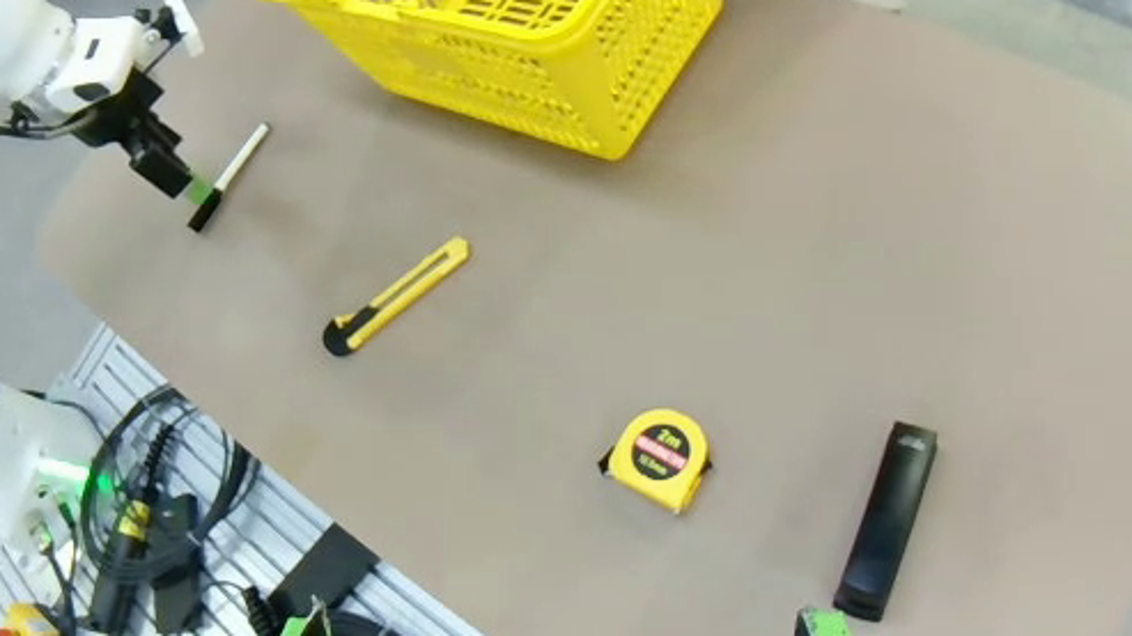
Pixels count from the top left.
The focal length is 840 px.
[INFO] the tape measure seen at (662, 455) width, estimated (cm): 6.0
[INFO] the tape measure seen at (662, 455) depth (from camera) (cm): 53.5
